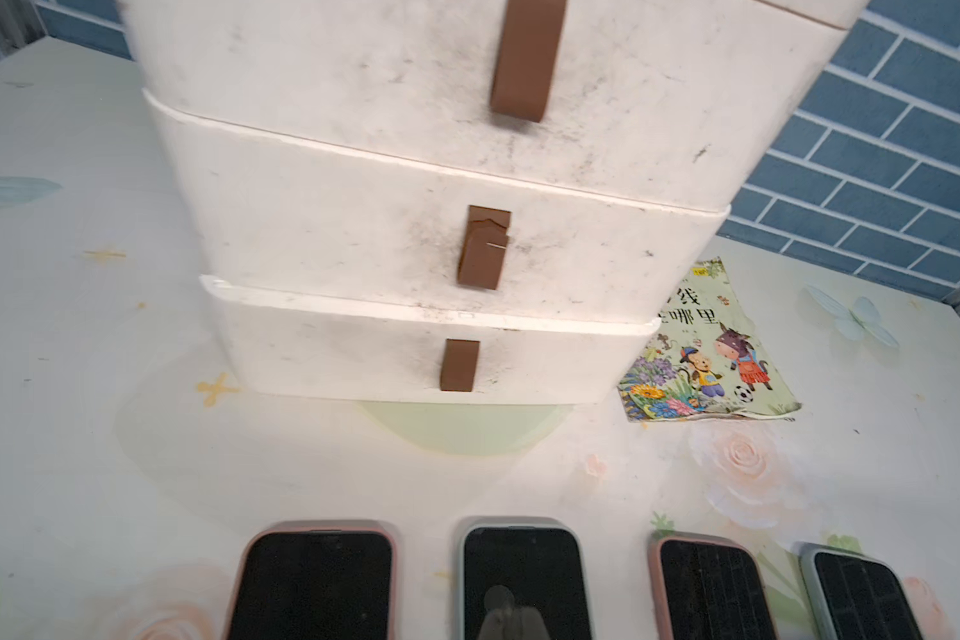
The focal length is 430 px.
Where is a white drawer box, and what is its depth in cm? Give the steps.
Location: (306, 344)
Edges: (222, 333), (623, 371)
Size in pixels = √((623 − 222)² + (371 − 333)²) = 403 px
True size ≈ 24.8 cm
Depth = focal length × true size / size in pixels = 430 × 24.8 / 403 = 26.5 cm
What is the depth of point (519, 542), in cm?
25.0
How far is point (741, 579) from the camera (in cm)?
27.3
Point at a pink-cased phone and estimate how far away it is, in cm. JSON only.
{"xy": [297, 526], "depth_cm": 23.0}
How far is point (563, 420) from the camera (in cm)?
31.5
